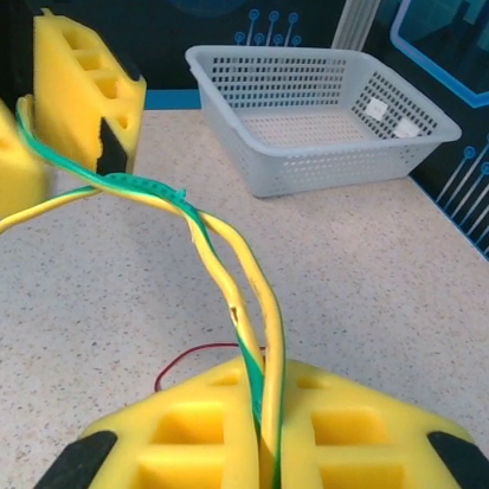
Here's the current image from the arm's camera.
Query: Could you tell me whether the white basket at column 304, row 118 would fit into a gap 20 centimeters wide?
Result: No
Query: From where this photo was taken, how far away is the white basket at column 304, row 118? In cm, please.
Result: 78.8 centimeters
